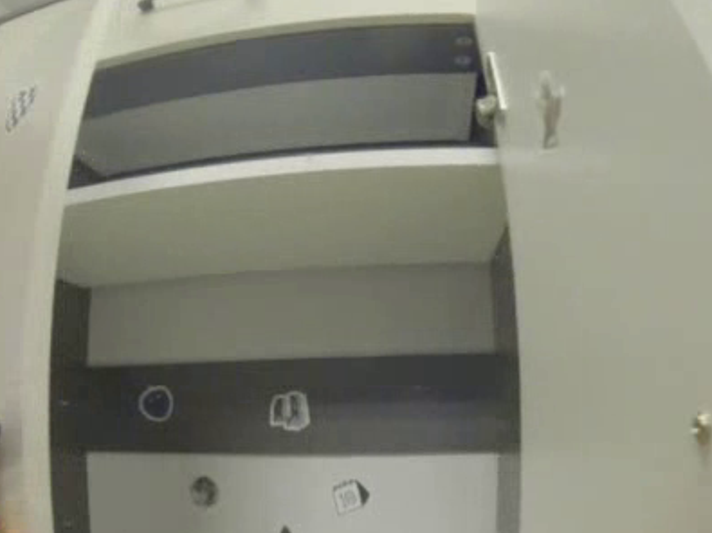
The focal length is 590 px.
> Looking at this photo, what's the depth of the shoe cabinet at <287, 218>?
I'd say 50.4 cm.
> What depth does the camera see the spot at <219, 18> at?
Roughly 48.1 cm.
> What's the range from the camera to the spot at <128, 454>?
The depth is 66.4 cm.
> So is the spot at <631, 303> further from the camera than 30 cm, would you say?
nope
